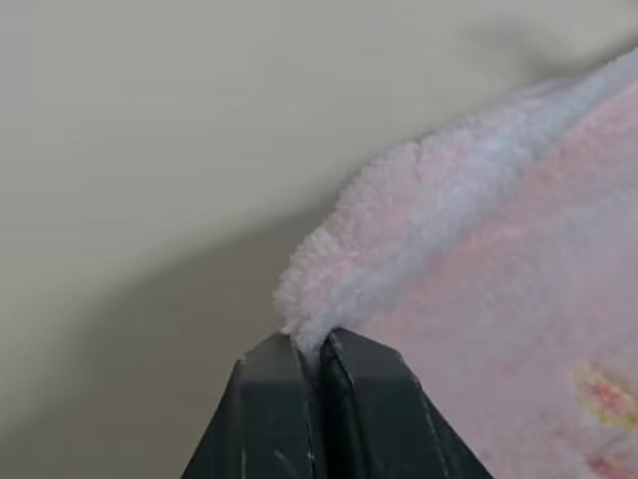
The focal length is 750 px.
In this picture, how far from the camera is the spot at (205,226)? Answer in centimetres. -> It's 17.2 cm away.
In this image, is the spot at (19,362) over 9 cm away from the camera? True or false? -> true
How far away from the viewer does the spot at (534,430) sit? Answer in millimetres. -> Depth: 138 mm.
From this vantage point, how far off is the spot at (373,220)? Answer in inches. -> It's about 4.8 in away.
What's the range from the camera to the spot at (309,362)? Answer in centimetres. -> That's 8.9 cm.
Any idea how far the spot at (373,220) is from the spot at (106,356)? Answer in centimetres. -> Estimated: 5.8 cm.
